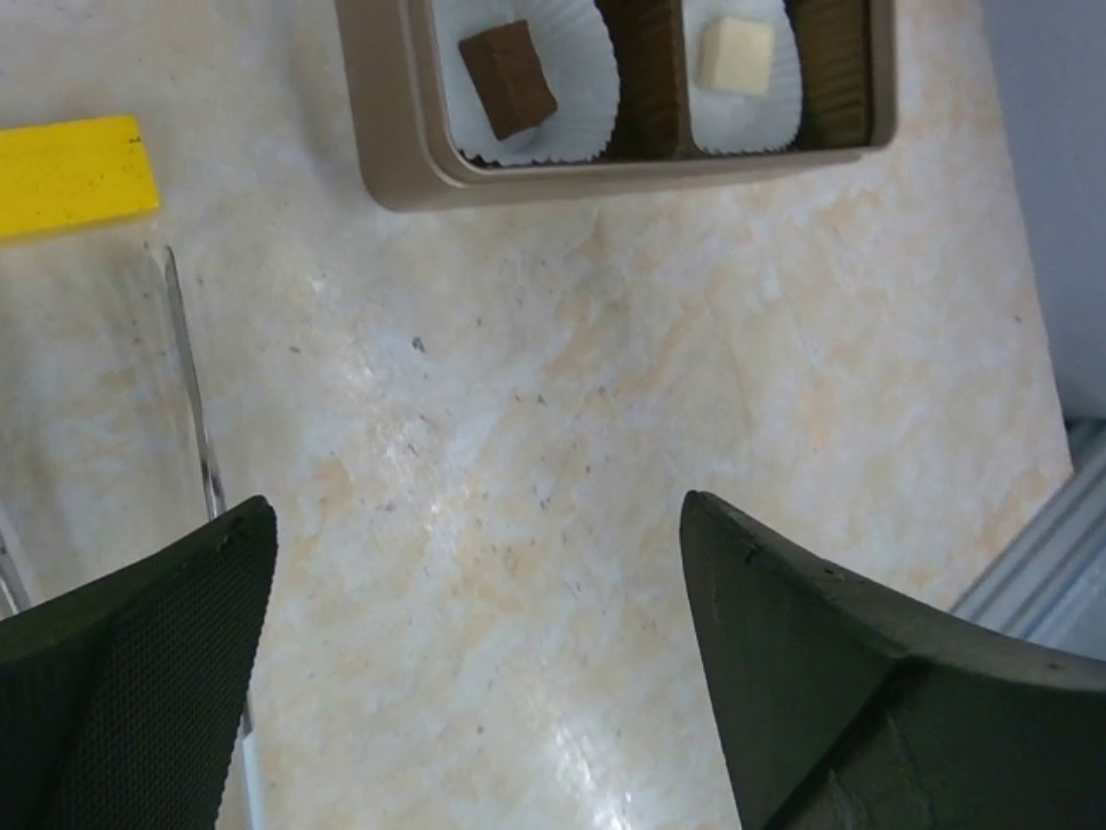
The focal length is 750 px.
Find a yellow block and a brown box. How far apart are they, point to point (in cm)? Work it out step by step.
Yellow block: pixel (31, 180), depth ≈ 18.6 cm
Brown box: pixel (419, 172), depth ≈ 21.8 cm
Difference across the image ≈ 9.6 cm
Depth difference = 21.8 − 18.6 = 3.2 cm
Distance = √(difference across the image² + depth difference²) = √(9.6² + 3.2²) = 10.1 cm
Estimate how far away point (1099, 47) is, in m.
0.412
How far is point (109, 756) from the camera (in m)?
0.081
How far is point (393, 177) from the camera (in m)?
0.234
